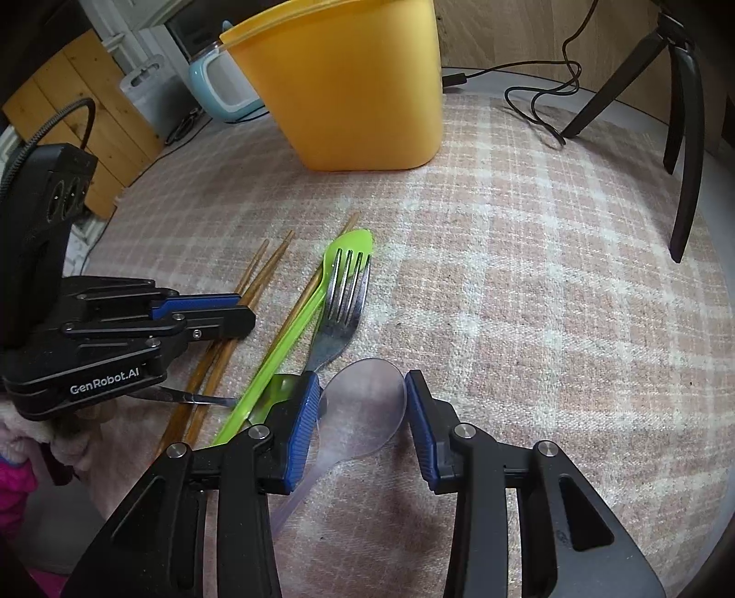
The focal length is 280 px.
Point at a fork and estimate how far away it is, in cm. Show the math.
Pixel: (340, 314)
Endpoints: (323, 308), (360, 319)
Size in pixels = sqrt((360 - 323)^2 + (319 - 308)^2) = 39 px
Real size ≈ 2.1 cm
Distance from the camera = focal length * real size / size in pixels = 280 * 2.1 / 39 = 15.1 cm
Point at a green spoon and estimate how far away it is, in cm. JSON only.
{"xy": [358, 239], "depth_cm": 16.6}
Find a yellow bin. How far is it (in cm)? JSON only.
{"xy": [348, 75], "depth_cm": 12.2}
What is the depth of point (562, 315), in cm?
12.0
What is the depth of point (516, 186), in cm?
16.1
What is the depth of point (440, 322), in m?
0.136
